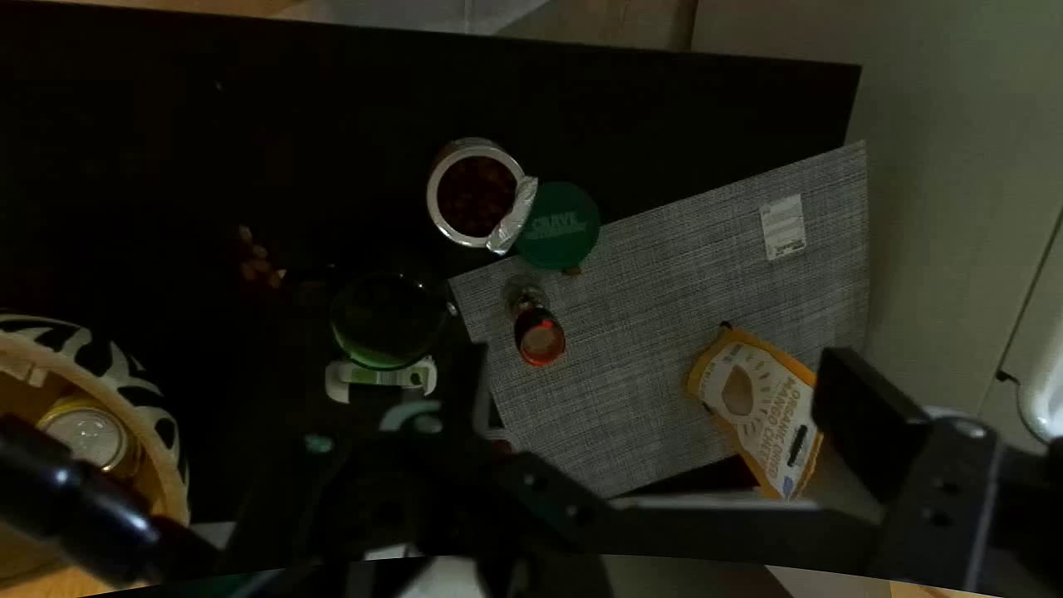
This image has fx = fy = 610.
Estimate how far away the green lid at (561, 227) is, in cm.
58.9
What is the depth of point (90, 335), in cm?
48.7
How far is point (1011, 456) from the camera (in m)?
0.114
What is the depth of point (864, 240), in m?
0.655
